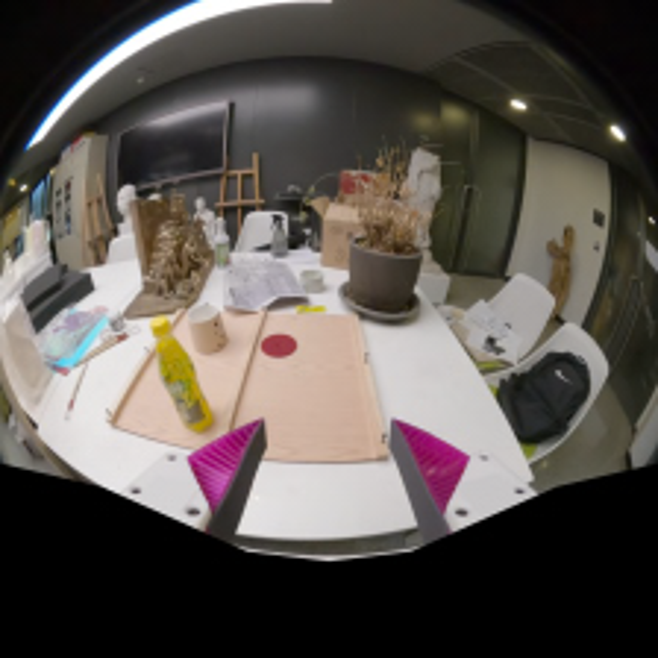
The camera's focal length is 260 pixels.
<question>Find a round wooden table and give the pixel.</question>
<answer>not in frame</answer>
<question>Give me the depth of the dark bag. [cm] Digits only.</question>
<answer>70</answer>
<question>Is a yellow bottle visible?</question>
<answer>yes</answer>
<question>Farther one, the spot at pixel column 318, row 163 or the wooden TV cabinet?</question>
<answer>not in frame</answer>
